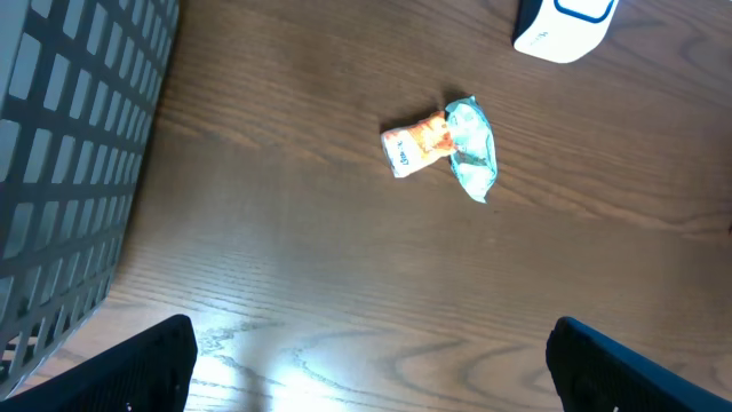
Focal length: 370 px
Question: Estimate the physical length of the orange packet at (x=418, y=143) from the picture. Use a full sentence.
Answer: Taking its longest dimension, the orange packet at (x=418, y=143) measures about 7.2 centimeters.

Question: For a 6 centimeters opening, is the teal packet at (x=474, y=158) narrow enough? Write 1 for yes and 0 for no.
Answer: 1

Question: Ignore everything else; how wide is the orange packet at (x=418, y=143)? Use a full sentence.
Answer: To fit around the orange packet at (x=418, y=143), the fingers should spread 4.4 centimeters.

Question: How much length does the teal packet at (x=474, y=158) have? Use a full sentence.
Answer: The physical length of the teal packet at (x=474, y=158) comes to roughly 11.8 centimeters.

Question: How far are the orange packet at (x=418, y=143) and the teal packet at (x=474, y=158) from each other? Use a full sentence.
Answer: As the crow flies, the orange packet at (x=418, y=143) to the teal packet at (x=474, y=158) is 6.7 centimeters.

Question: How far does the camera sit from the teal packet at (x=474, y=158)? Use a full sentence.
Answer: The teal packet at (x=474, y=158) lies at roughly 41.2 centimeters from the camera.

